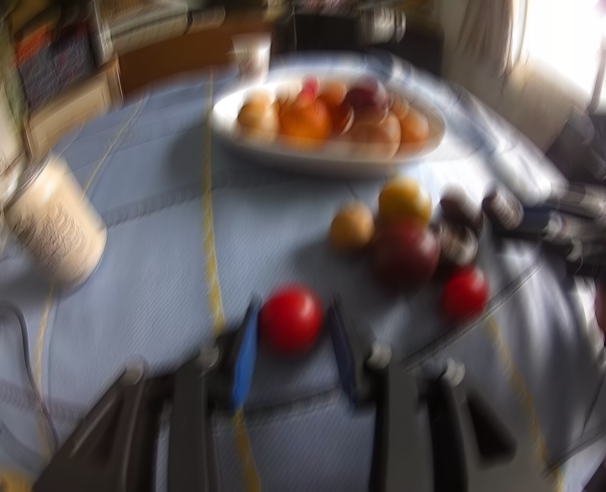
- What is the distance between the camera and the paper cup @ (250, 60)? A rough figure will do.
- 0.34 meters
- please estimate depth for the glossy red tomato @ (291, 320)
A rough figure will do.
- 0.10 meters
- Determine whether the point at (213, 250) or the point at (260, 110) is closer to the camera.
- The point at (213, 250)
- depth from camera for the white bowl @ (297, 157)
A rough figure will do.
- 0.17 meters
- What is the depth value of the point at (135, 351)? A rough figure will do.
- 0.11 meters
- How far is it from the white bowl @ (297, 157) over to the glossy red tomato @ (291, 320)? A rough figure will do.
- 0.12 meters
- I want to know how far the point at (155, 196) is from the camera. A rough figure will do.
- 0.19 meters
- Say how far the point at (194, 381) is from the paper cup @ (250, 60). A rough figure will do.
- 0.46 meters
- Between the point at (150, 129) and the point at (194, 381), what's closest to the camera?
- The point at (194, 381)
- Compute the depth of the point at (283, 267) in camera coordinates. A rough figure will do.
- 0.15 meters
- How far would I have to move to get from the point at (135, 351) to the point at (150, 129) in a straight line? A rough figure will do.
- 0.31 meters
